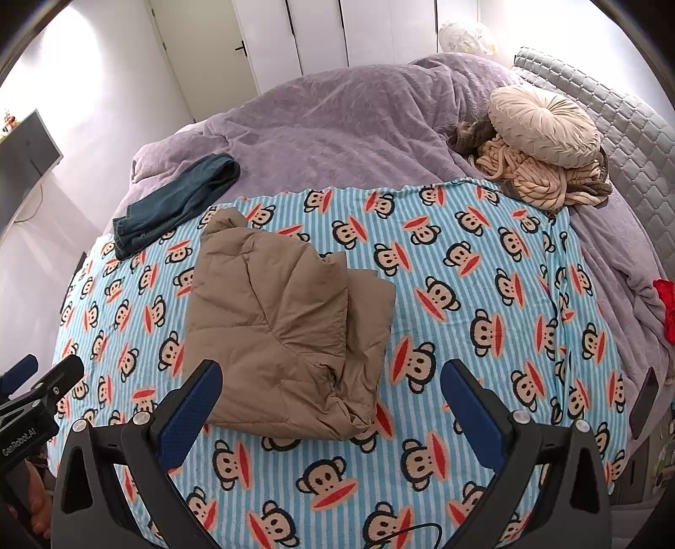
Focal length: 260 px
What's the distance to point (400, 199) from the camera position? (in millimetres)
570
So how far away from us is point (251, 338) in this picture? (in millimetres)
308
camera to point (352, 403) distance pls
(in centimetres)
29.0
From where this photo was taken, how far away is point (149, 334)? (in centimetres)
42.1
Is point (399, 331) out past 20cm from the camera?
yes
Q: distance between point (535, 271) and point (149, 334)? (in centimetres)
80.7
